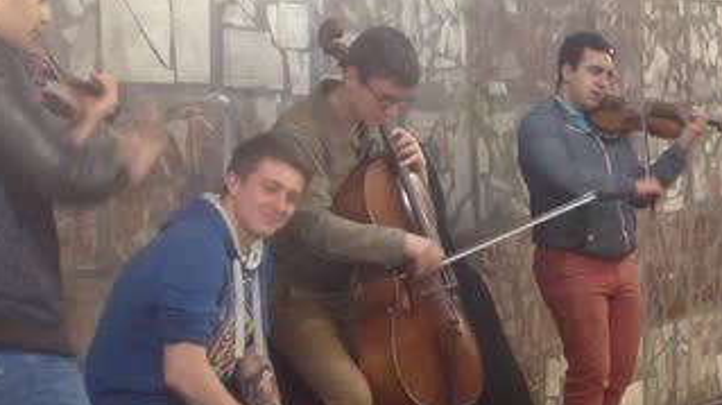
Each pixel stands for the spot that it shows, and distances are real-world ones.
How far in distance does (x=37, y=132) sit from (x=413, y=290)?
1.36 metres

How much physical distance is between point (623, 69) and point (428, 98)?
57.5 inches

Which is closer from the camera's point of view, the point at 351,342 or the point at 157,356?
the point at 157,356

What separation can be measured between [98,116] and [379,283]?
1.05m

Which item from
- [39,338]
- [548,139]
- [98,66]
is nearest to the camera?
[39,338]

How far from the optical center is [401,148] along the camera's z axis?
422 cm

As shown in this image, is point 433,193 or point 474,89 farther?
point 474,89

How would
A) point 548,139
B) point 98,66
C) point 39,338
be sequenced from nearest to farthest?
point 39,338 → point 98,66 → point 548,139

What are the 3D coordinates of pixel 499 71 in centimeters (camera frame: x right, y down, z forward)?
(52, -49, 560)

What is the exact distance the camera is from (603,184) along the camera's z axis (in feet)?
16.2

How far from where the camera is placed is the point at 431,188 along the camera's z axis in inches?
176

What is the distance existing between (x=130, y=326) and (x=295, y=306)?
0.89 meters

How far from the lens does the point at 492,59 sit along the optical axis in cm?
557

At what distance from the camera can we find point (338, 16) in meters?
4.76

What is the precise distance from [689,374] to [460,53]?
2315 millimetres

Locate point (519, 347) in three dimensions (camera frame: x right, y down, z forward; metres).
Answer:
(0.60, 0.55, 5.66)

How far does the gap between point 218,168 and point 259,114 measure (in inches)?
9.5

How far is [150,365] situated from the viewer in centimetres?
338

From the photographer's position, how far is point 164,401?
3375mm

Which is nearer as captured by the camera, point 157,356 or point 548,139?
point 157,356

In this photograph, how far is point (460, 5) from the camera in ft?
17.7

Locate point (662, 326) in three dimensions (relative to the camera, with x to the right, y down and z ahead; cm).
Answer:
(135, 56, 668)

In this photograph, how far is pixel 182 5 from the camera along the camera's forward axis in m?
4.19
